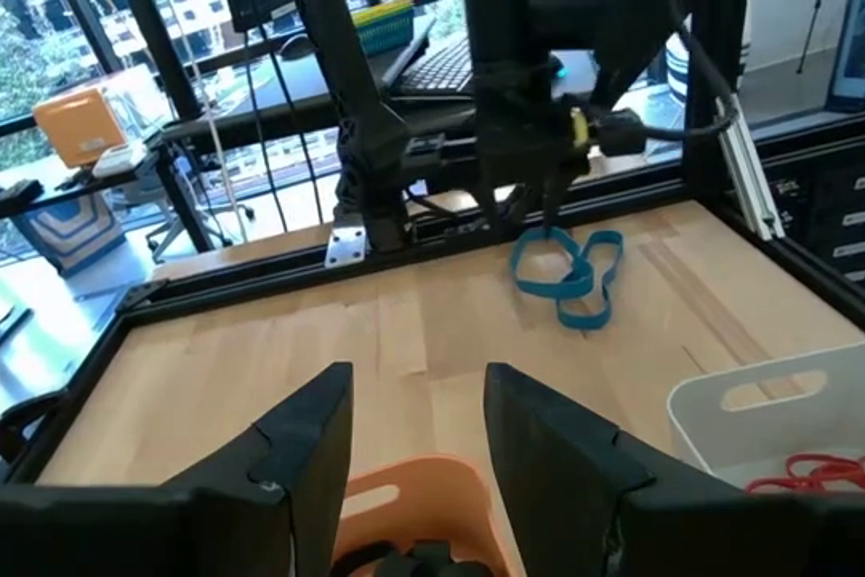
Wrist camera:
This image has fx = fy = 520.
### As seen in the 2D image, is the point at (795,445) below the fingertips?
Yes.

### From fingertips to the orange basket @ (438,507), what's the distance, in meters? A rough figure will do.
It measures 0.22 meters.

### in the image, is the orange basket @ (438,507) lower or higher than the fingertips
The orange basket @ (438,507) is lower in the image.

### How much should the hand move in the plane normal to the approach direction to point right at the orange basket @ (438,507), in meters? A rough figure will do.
The gripper should go 0.03 meters right and 0.16 meters down.

